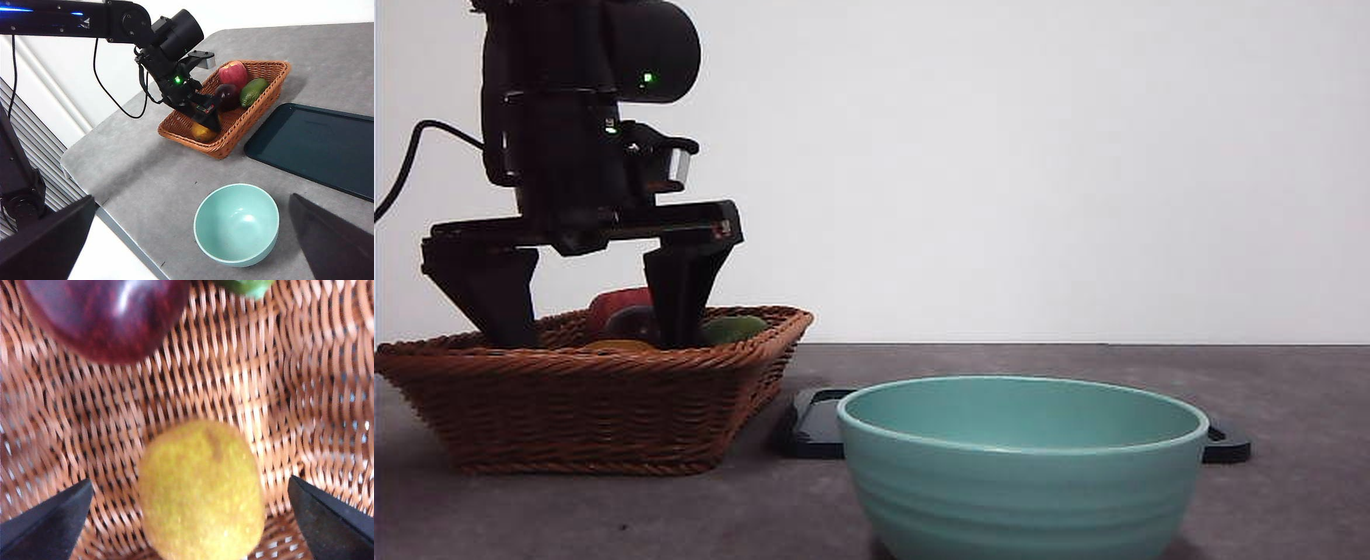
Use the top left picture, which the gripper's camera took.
To grasp the flat dark tray at (315, 145), the jaws have to slide right.
The camera is separated from the flat dark tray at (315, 145) by 46.7 centimetres.
